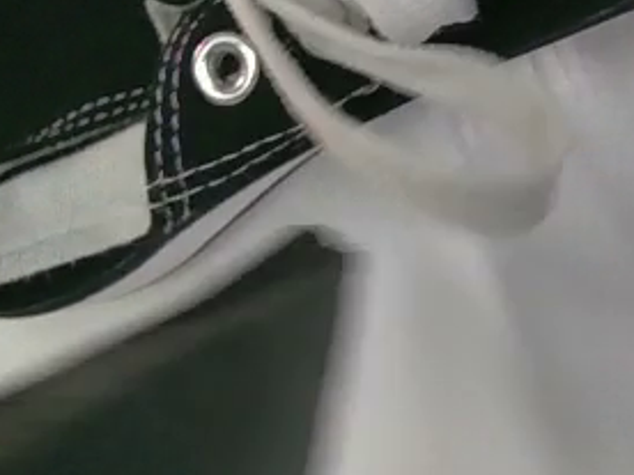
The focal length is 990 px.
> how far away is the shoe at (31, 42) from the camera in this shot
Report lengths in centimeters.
Close to 17.5 centimeters.
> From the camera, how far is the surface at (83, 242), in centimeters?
The camera is 16.9 centimeters from the surface at (83, 242).
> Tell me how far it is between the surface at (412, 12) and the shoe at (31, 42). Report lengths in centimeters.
About 7.8 centimeters apart.
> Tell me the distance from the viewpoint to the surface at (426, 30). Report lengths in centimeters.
Looks like 12.6 centimeters.
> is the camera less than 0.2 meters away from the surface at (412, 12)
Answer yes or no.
yes
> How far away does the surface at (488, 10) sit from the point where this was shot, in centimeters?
About 13.8 centimeters from the camera.
